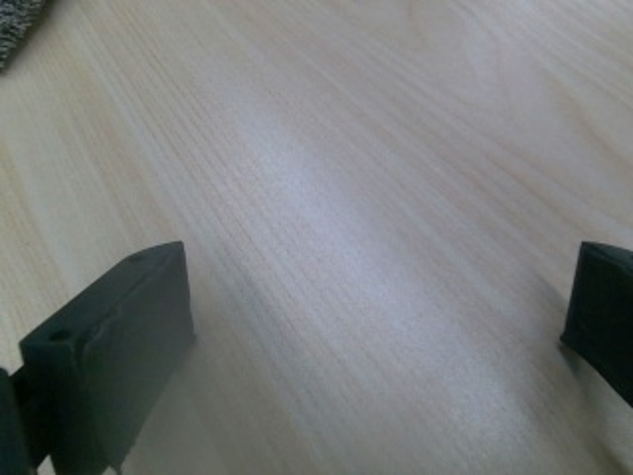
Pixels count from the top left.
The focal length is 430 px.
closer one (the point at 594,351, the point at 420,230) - the point at 594,351
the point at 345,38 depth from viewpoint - 0.147 m
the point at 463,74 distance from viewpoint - 0.137 m
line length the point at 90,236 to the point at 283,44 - 0.088 m
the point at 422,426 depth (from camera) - 0.091 m
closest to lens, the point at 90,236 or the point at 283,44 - the point at 90,236
